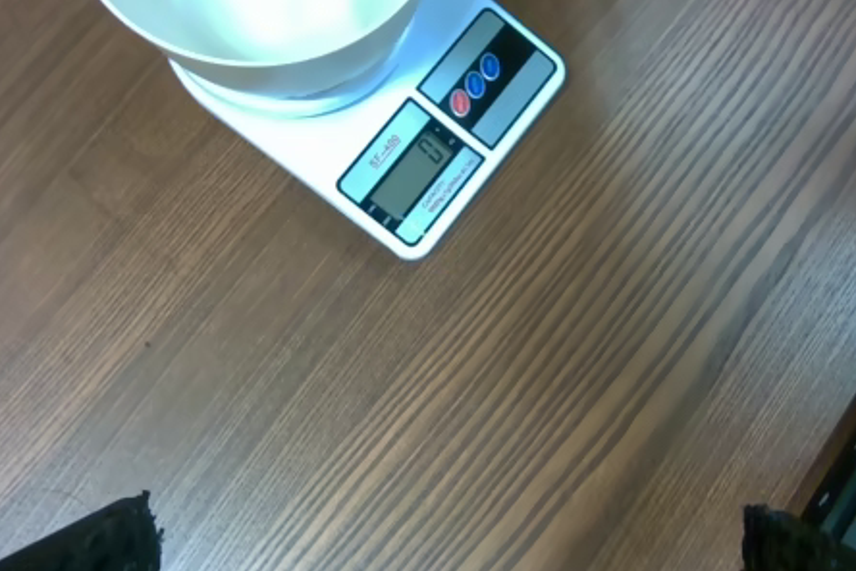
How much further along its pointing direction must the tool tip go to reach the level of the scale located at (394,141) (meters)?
Around 0.281 m forward.
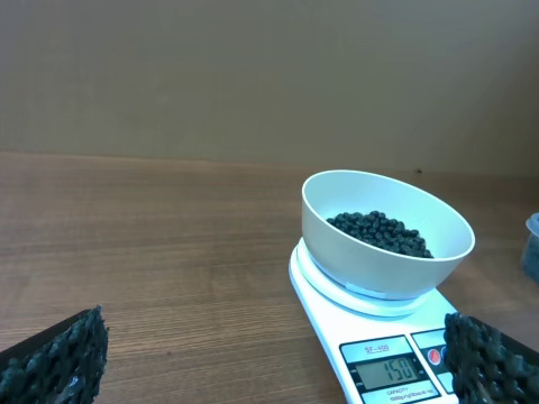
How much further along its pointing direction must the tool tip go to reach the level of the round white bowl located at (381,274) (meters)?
Around 0.168 m forward.
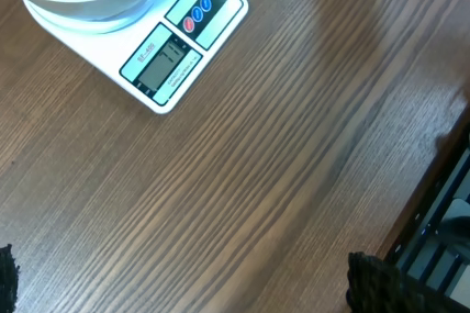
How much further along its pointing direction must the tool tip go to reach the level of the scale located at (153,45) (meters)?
Around 0.280 m forward.
